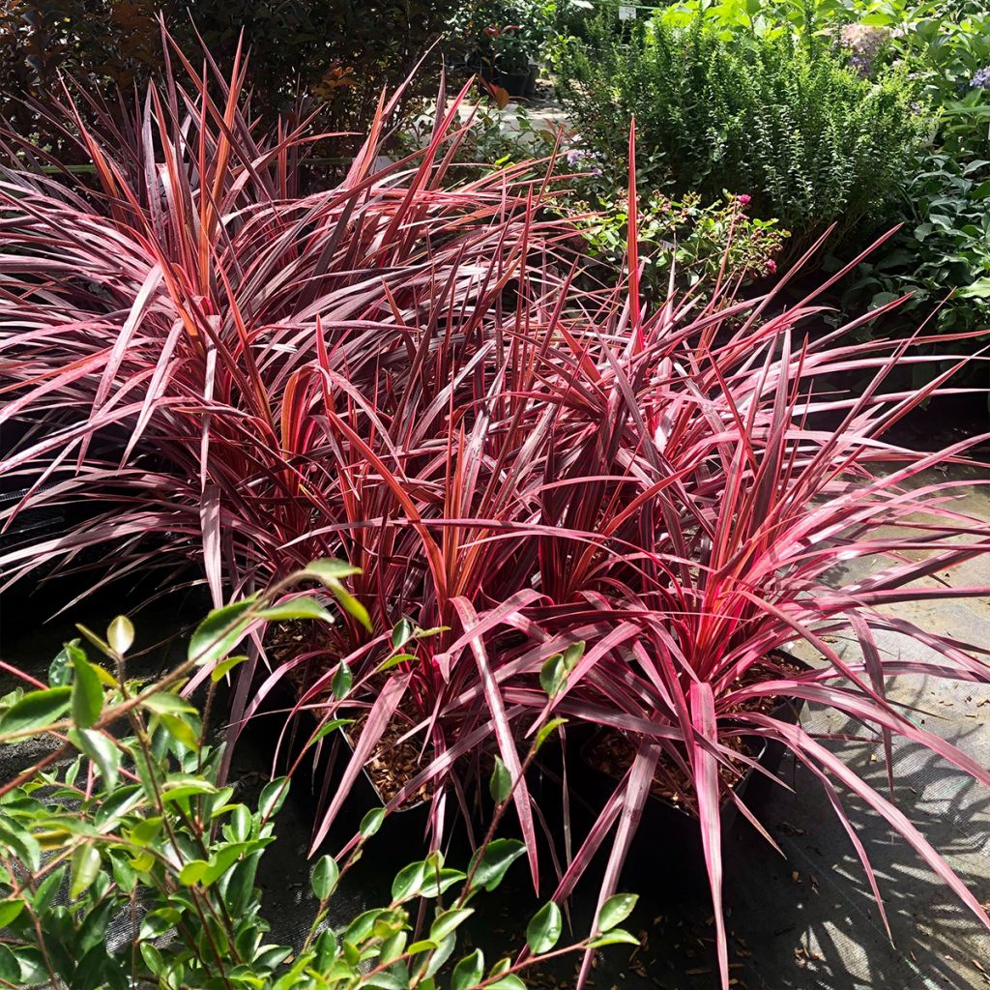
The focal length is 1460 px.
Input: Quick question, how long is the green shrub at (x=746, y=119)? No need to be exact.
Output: close to 2 feet
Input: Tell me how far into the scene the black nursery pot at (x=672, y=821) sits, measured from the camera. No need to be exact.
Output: 5 feet or so.
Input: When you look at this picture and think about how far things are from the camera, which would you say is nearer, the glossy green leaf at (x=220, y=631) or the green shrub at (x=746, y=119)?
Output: The glossy green leaf.
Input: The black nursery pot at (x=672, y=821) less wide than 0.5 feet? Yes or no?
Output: No
